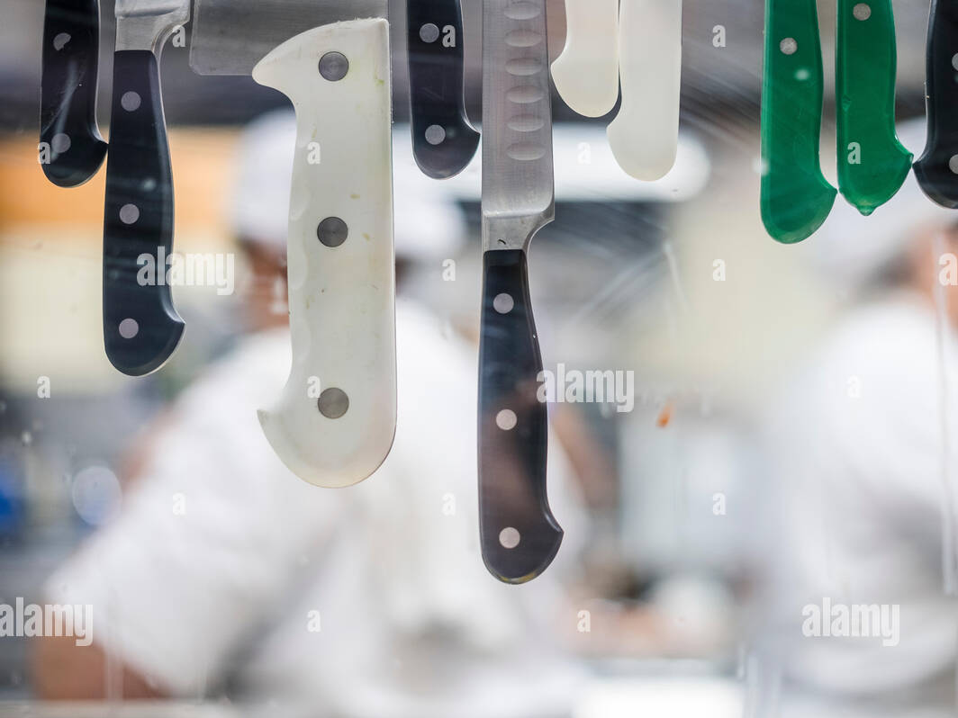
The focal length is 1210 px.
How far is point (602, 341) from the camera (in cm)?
135.7
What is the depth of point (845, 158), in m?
1.32
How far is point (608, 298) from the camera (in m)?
1.36
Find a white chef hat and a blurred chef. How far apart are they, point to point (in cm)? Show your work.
White chef hat: pixel (272, 195), depth ≈ 135.3 cm
Blurred chef: pixel (305, 547), depth ≈ 136.8 cm
Gap in the image plane ≈ 39.4 cm
Depth gap = 136.8 - 135.3 = 1.5 cm
Total distance = sqrt(gap in the image plane^2 + depth gap^2) = sqrt(39.4^2 + 1.5^2) = 39.4 cm
